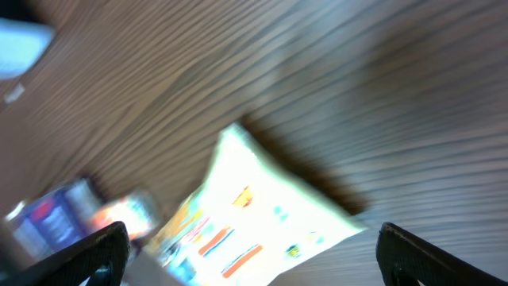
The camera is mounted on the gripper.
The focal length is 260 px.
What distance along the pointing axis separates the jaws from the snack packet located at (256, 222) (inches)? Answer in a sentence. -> The approach-axis offset between the TCP and the snack packet located at (256, 222) is 4.0 inches.
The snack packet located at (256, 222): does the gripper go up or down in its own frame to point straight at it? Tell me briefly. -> You'd move down.
